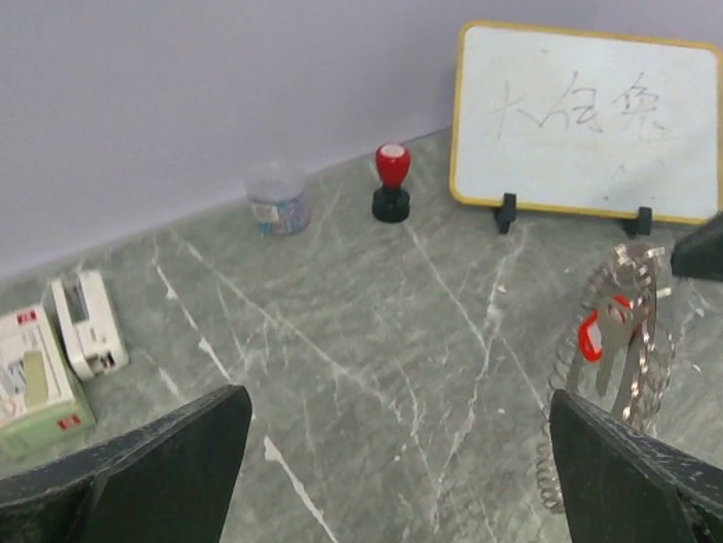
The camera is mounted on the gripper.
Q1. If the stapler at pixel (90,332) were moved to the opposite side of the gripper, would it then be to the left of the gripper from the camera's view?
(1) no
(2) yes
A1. (1) no

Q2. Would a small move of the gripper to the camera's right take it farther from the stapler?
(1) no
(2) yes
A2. (2) yes

